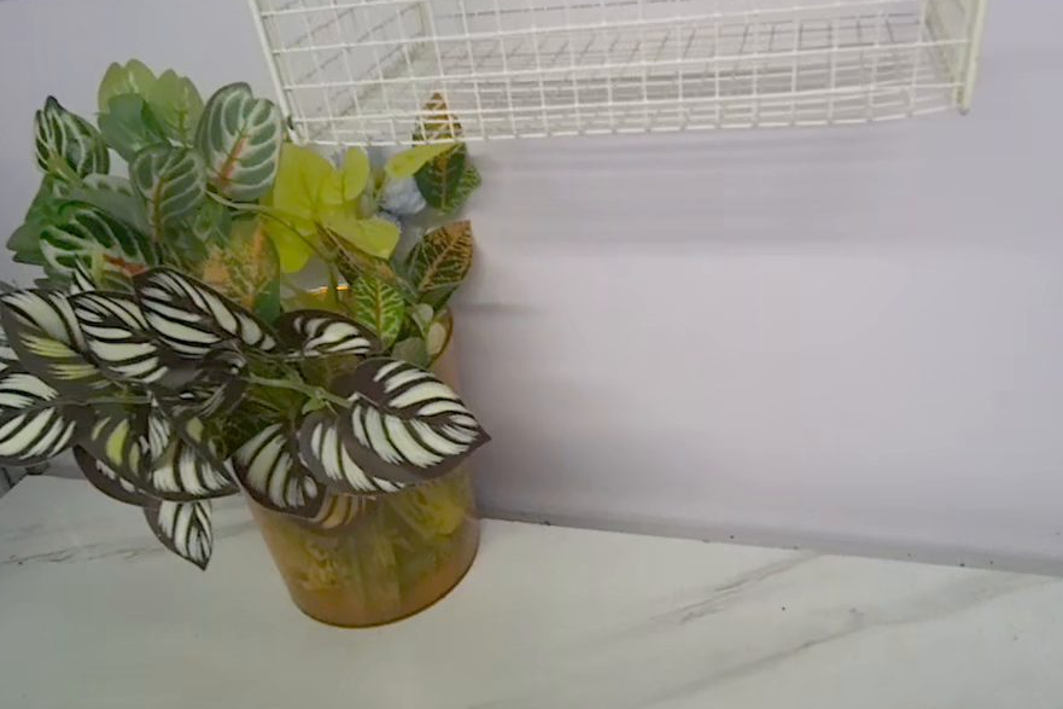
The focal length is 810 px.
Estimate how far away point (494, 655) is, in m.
0.524
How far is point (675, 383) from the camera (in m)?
0.564
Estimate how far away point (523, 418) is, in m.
0.617
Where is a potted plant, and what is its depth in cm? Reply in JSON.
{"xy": [220, 349], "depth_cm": 37.8}
